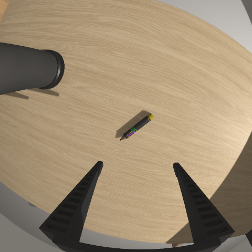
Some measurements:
Does the camera see the spot at (224, 101) at a greater distance than the spot at (235, 158)?
A) No B) Yes
=> A) No
How far does the marker at (138, 126) lie from the point of view of this shot?
A) 17.9 inches B) 30.3 inches C) 10.6 inches
=> C) 10.6 inches
Compute the depth of the spot at (115, 241) in camera coordinates.
A) 70.9 inches B) 122.5 inches
=> A) 70.9 inches
The spot at (89, 154) is how far from the camera?
A) 7.8 inches B) 12.4 inches
=> B) 12.4 inches
